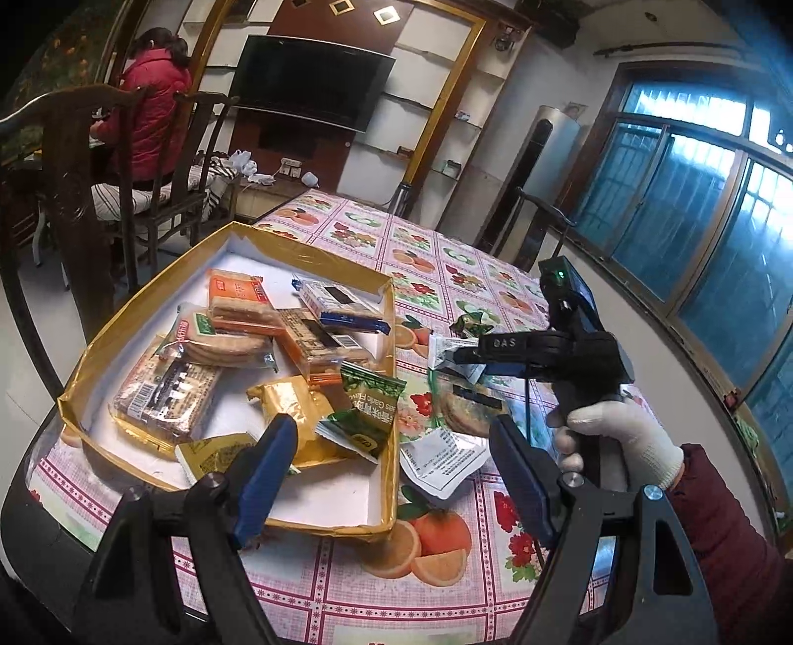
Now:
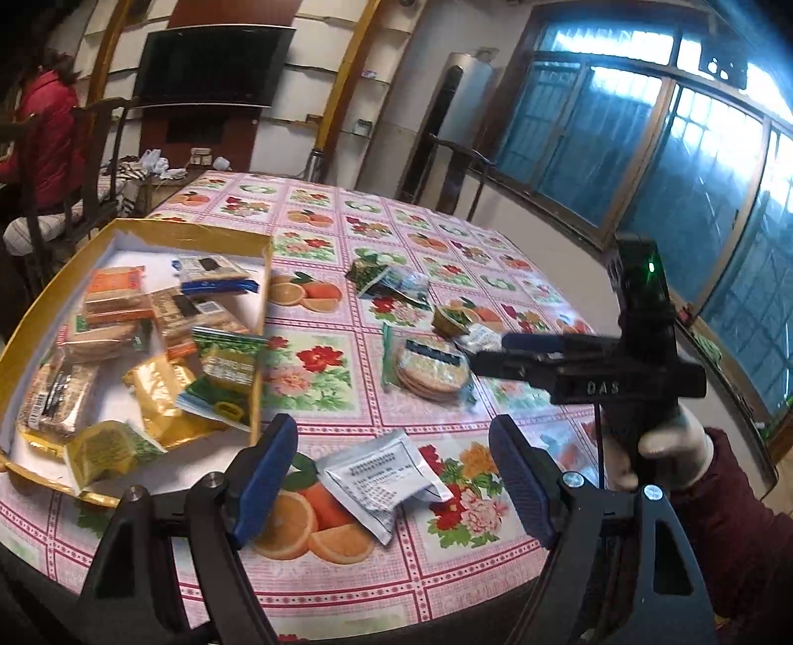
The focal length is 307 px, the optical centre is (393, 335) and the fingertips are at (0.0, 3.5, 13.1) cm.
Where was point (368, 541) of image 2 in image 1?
[459, 569]
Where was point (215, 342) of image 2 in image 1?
[363, 380]
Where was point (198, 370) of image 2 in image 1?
[339, 402]
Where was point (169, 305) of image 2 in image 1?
[302, 329]
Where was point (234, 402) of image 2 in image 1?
[371, 437]
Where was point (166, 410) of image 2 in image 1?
[301, 432]
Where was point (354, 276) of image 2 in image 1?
[459, 330]
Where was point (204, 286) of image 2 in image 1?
[343, 319]
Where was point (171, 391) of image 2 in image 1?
[308, 415]
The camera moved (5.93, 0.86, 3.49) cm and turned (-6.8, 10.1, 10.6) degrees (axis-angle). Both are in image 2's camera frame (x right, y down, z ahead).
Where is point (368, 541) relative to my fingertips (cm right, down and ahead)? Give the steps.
Match in image 1: (459, 569)
Lens distortion: too large to triangulate
Depth ≈ 16.1 cm
Right of the camera ≈ -1.6 cm
Down from the camera ≈ 12.9 cm
From the fingertips = (right, down, depth) - fingertips = (-1.6, 12.9, 16.1) - (0.0, 3.5, 13.1) = (-1.6, 9.4, 3.0) cm
Is that point where the fingertips would close? no
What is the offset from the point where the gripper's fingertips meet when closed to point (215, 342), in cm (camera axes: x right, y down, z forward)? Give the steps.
Match in image 1: (363, 380)
Lens distortion: too large to triangulate
Depth ≈ 17.0 cm
Right of the camera ≈ -11.2 cm
Down from the camera ≈ 0.4 cm
From the fingertips = (right, down, depth) - fingertips = (-11.2, 0.4, 17.0) - (0.0, 3.5, 13.1) = (-11.2, -3.1, 3.9) cm
Is that point where the fingertips would close? no
